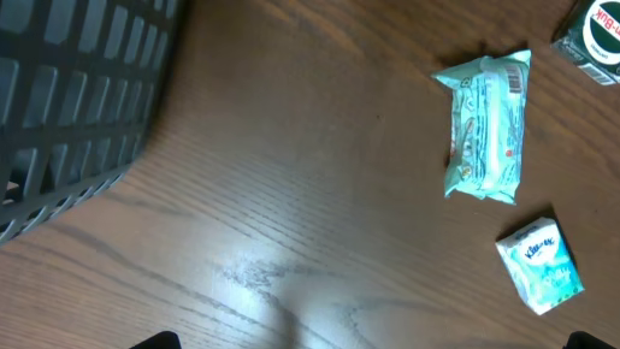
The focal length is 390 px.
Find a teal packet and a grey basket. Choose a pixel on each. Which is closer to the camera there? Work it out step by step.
Teal packet: at (484, 82), depth ≈ 30.0 cm
Grey basket: at (75, 53), depth ≈ 16.9 cm
Depths: 16.9 < 30.0
Closer: grey basket
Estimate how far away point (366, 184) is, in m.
0.345
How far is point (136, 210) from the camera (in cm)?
33.5
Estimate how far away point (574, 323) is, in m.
0.393
